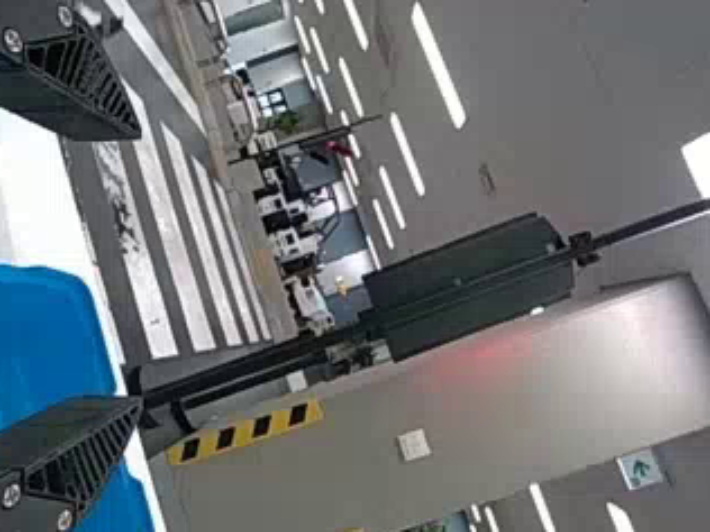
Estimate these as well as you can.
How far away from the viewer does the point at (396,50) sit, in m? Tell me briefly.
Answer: From the viewpoint of this photo, the point at (396,50) is 5.921 meters away.
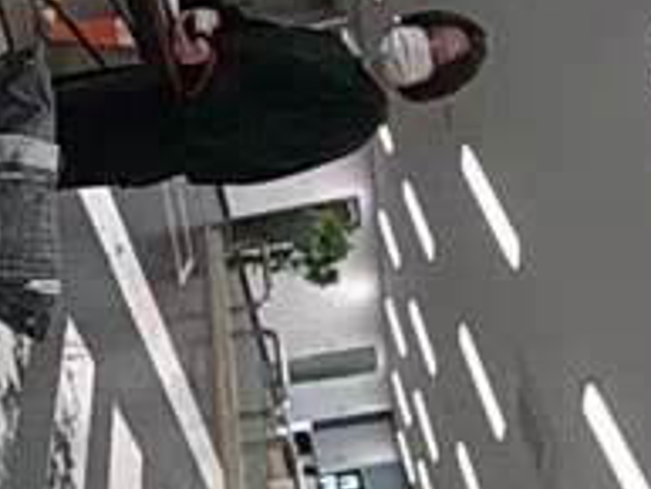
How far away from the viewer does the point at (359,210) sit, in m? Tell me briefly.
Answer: From the viewpoint of this photo, the point at (359,210) is 8.280 meters away.
